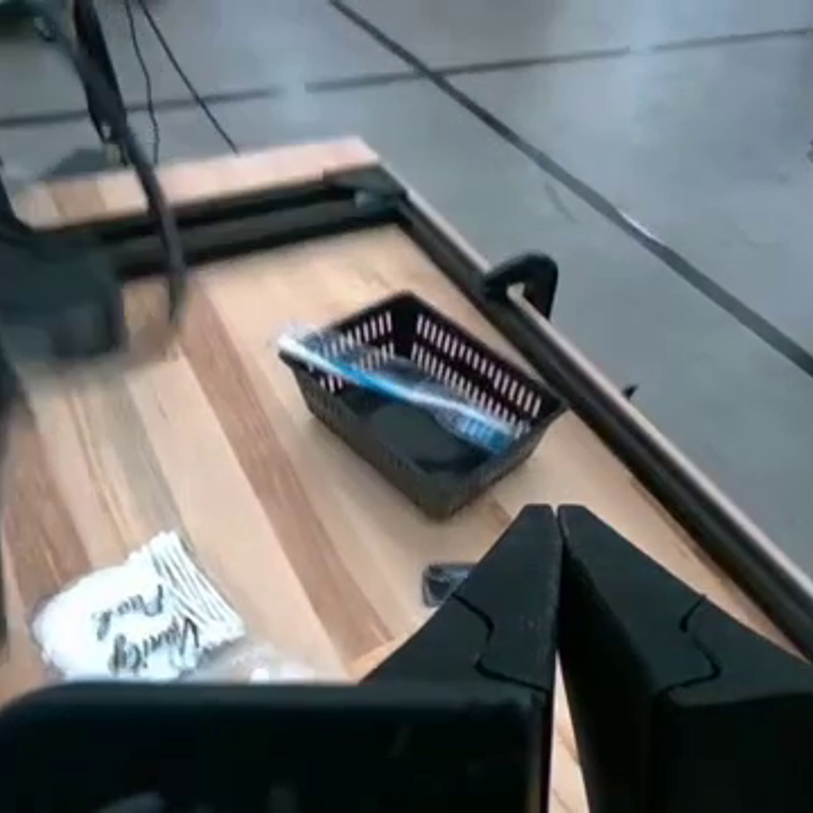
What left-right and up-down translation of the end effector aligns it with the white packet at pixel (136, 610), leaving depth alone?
Left: 19.7 cm and down: 18.1 cm
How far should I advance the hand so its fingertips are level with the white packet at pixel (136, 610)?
23.0 cm
